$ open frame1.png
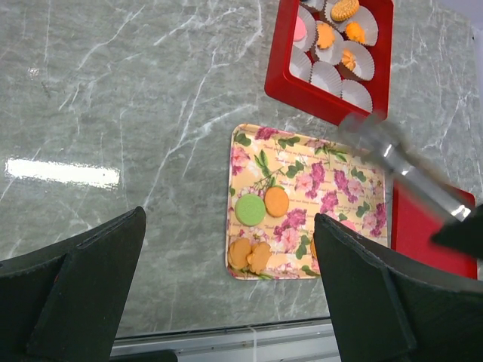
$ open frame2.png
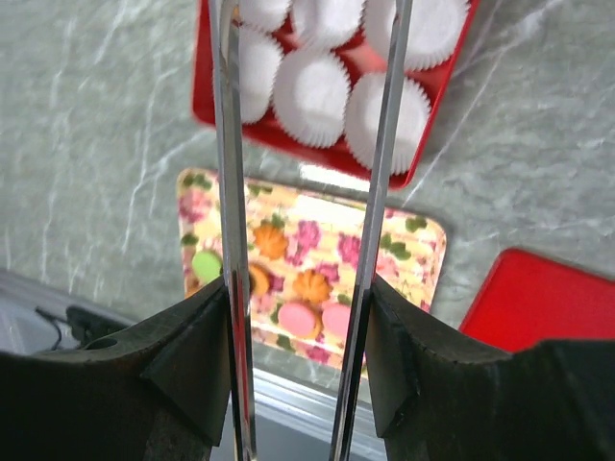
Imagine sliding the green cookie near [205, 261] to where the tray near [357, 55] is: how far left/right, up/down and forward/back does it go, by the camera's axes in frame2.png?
right 169 mm, up 183 mm and back 155 mm
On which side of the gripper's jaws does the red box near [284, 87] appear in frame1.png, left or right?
right
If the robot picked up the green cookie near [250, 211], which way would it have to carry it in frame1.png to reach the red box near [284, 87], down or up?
up
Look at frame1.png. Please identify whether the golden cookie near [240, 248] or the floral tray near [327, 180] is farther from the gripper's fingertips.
the floral tray
